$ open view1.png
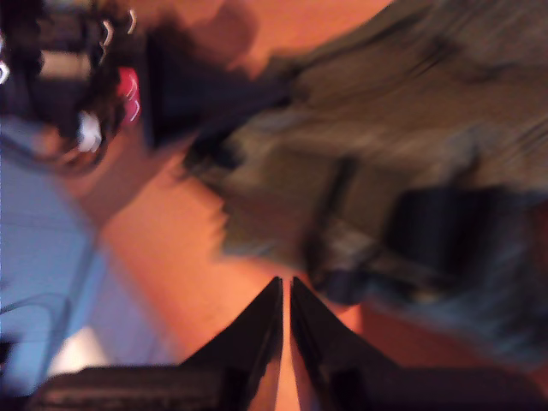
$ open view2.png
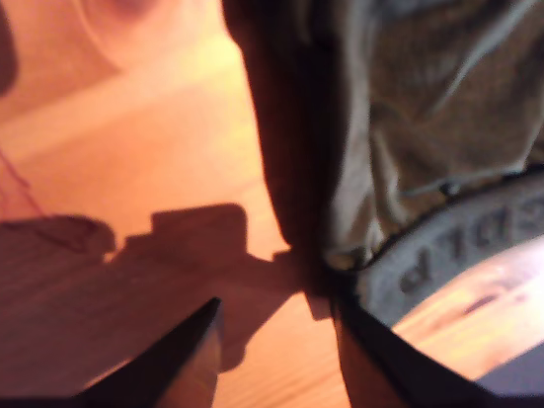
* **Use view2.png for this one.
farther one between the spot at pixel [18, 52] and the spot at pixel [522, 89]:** spot at pixel [522, 89]
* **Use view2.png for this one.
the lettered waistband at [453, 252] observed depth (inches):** 6
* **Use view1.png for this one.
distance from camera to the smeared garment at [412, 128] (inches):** 8
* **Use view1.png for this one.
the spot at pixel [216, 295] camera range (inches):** 11
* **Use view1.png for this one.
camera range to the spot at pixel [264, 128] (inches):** 11
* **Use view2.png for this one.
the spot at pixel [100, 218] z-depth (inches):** 5
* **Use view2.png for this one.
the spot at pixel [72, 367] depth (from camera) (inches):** 5
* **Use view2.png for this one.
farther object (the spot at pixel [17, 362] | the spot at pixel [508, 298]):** spot at pixel [508, 298]
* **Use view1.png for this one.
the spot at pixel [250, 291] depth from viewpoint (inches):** 10
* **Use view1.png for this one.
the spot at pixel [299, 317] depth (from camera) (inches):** 4
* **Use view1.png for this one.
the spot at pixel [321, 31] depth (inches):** 10
